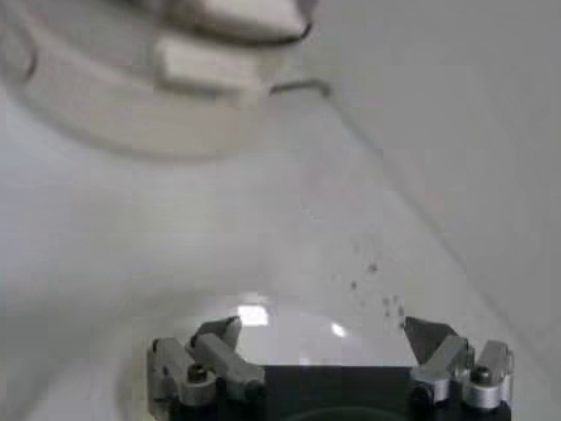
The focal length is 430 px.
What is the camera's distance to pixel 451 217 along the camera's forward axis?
1.870 ft

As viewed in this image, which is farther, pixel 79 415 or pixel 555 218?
pixel 555 218

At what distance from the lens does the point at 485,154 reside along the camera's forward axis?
1.717ft

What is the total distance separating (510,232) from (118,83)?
456mm

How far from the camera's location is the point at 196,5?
12.46 inches

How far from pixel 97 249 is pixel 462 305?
403 millimetres

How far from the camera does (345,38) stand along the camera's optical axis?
2.215 feet

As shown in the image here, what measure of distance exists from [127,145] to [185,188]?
2.61 inches

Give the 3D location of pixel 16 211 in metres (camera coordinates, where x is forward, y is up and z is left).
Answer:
(0.341, -0.001, 0.201)

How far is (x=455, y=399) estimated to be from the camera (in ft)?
0.492

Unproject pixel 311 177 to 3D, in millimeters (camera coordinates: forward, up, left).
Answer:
(535, 41, -39)

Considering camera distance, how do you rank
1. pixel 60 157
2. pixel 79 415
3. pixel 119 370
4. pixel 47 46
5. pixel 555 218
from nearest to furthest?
pixel 79 415, pixel 119 370, pixel 47 46, pixel 60 157, pixel 555 218

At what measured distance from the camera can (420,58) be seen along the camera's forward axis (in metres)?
0.578

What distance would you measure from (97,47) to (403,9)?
0.420 meters

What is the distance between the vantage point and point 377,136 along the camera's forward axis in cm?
65.2

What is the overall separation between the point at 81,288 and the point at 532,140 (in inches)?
18.83

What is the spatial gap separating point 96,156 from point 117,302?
0.506 feet

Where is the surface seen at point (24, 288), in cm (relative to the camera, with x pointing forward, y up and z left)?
(30.4, -5.4, 17.6)

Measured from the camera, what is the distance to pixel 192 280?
0.365 m

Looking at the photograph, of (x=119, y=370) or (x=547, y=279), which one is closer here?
(x=119, y=370)

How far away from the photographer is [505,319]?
52.4 cm

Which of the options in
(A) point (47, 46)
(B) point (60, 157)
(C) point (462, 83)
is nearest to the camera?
(A) point (47, 46)

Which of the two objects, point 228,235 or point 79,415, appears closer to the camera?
point 79,415
